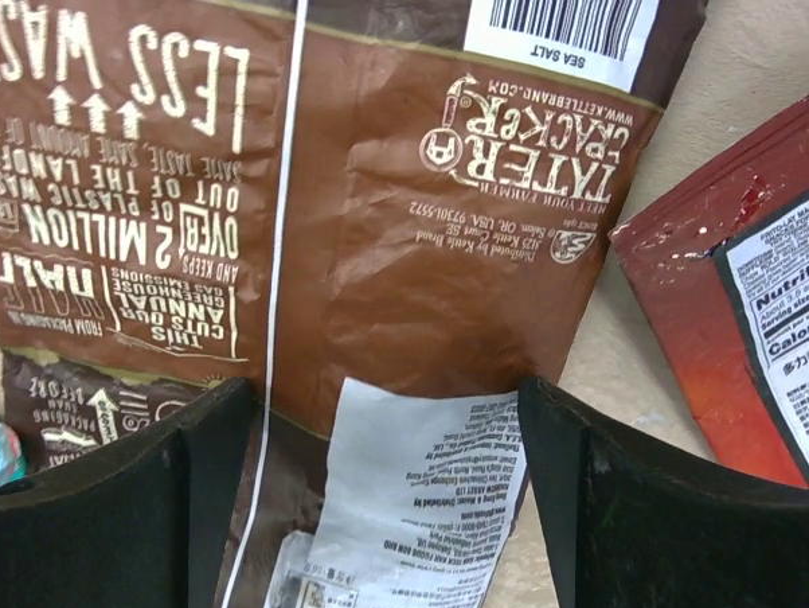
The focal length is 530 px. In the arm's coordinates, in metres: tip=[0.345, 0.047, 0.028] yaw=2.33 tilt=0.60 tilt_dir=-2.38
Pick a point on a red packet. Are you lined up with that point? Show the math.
Red packet: pixel (715, 256)
Spot straight below the gripper: (383, 385)
Offset right in the picture ≈ 0.085 m
Offset up in the picture ≈ 0.037 m
Picture right, in the arm's axes = (cos(yaw), sin(yaw)) = (cos(2.33), sin(2.33)) = (-0.688, 0.725)
Picture up, in the arm's axes = (-sin(yaw), cos(yaw)) = (-0.725, -0.688)
Move = offset right × picture right + offset up × picture up = 0.085 × (-0.688, 0.725) + 0.037 × (-0.725, -0.688) = (-0.085, 0.036) m
New position = tip + move = (0.345, 0.047) + (-0.085, 0.036) = (0.260, 0.083) m
Length of the move = √((-0.085)² + 0.036²) = 0.092 m
Lined up (within 0.02 m)? 0.092 ≥ 0.02, so no
